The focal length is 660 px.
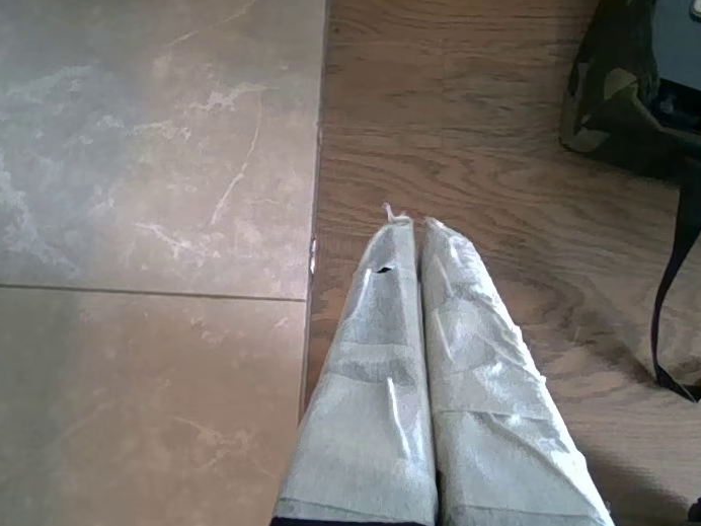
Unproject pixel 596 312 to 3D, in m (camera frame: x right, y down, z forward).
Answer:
(0.249, 0.051, 0.661)

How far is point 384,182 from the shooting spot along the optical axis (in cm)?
69.3

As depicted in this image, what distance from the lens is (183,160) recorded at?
0.694 meters

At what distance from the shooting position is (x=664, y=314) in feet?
2.165

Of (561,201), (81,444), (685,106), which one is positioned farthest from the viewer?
(561,201)

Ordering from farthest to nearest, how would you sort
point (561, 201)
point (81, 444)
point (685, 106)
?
point (561, 201) > point (81, 444) > point (685, 106)

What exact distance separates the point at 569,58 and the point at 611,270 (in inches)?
9.53

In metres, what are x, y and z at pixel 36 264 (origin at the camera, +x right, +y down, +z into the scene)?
(-0.319, 0.002, 0.666)

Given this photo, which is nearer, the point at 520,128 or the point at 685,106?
the point at 685,106

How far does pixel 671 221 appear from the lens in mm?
683

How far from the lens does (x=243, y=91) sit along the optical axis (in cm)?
71.3

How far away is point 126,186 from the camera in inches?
27.01

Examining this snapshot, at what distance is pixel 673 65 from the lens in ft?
1.827

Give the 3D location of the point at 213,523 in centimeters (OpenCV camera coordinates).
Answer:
(-12.8, 24.3, 60.5)

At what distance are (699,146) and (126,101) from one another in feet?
1.857

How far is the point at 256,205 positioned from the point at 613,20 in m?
0.389

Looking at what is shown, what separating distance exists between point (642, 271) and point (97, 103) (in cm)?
60.1

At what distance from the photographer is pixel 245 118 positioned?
0.706m

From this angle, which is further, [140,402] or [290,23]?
[290,23]

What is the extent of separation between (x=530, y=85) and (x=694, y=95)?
0.638 feet

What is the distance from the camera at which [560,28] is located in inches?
28.95

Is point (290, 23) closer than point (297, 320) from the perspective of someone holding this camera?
No

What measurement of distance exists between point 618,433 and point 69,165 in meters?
0.622
